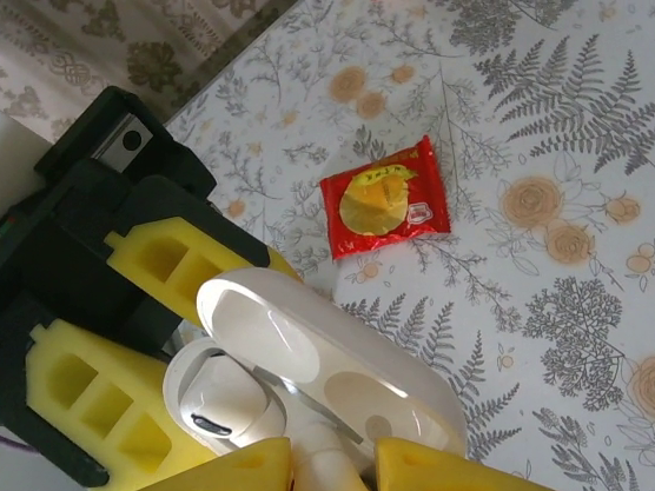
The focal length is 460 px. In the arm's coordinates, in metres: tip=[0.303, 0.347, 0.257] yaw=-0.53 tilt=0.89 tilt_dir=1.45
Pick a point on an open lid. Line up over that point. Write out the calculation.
Open lid: at (335, 358)
Spot straight below the gripper: (333, 457)
Gap right in the image ≈ 0.007 m
Gap up in the image ≈ 0.018 m
Image right, in the arm's axes = (cos(yaw), sin(yaw)) = (cos(-0.53), sin(-0.53)) = (0.863, -0.506)
Image up, in the arm's axes = (-sin(yaw), cos(yaw)) = (0.506, 0.863)
Move = gap right · image right + gap up · image up = 0.007 · (0.863, -0.506) + 0.018 · (0.506, 0.863) = (0.015, 0.012) m
Goal = tip + move = (0.303, 0.347) + (0.015, 0.012) = (0.318, 0.359) m
Distance to move = √(0.015² + 0.012²) = 0.019 m
Lined up to begin with (within 0.02 m)? 0.019 < 0.02, so yes
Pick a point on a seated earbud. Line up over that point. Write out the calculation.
Seated earbud: at (223, 404)
Spot straight below the gripper: (333, 457)
Gap right in the image ≈ -0.017 m
Gap up in the image ≈ 0.011 m
Image right, in the arm's axes = (cos(yaw), sin(yaw)) = (cos(-0.53), sin(-0.53)) = (0.863, -0.506)
Image up, in the arm's axes = (-sin(yaw), cos(yaw)) = (0.506, 0.863)
Move = gap right · image right + gap up · image up = -0.017 · (0.863, -0.506) + 0.011 · (0.506, 0.863) = (-0.009, 0.018) m
Goal = tip + move = (0.303, 0.347) + (-0.009, 0.018) = (0.294, 0.365) m
Distance to move = √((-0.009)² + 0.018²) = 0.02012 m
Lined up to begin with (within 0.02 m)? 0.02012 ≥ 0.02, so no
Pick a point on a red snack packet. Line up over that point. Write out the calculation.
Red snack packet: at (385, 199)
Spot straight below the gripper: (333, 457)
Gap right in the image ≈ -0.056 m (as if seen from straight overhead; perspective puts the point's pixel right of the landing spot)
Gap up in the image ≈ 0.192 m
Image right, in the arm's axes = (cos(yaw), sin(yaw)) = (cos(-0.53), sin(-0.53)) = (0.863, -0.506)
Image up, in the arm's axes = (-sin(yaw), cos(yaw)) = (0.506, 0.863)
Move = gap right · image right + gap up · image up = -0.056 · (0.863, -0.506) + 0.192 · (0.506, 0.863) = (0.049, 0.194) m
Goal = tip + move = (0.303, 0.347) + (0.049, 0.194) = (0.352, 0.541) m
Distance to move = √(0.049² + 0.194²) = 0.200 m
Lined up to begin with (within 0.02 m)? 0.200 ≥ 0.02, so no
